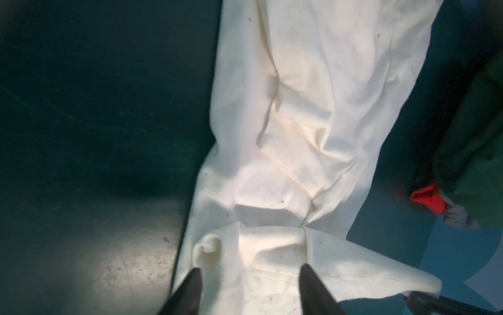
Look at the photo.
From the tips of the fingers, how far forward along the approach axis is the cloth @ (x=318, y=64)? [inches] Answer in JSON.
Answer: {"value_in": 3.6}
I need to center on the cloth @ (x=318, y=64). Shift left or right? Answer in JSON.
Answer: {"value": "right"}
